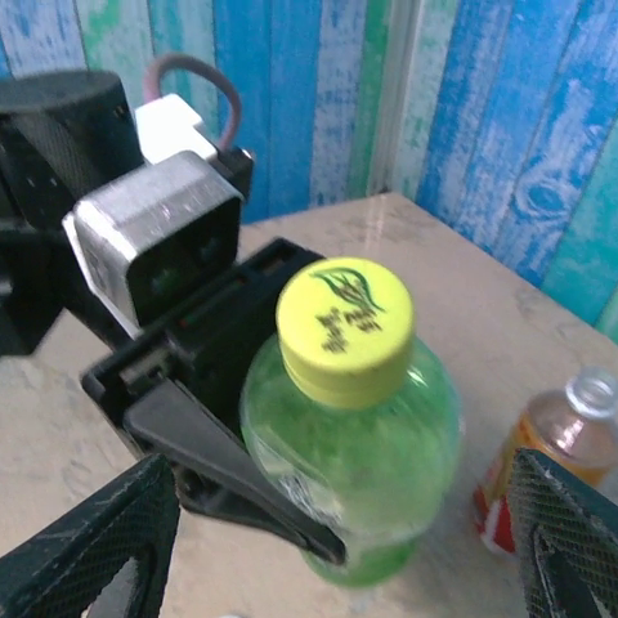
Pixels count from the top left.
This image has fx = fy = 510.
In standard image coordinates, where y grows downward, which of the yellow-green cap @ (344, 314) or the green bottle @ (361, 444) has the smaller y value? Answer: the yellow-green cap
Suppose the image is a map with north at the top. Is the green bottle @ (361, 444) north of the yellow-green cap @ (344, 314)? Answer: no
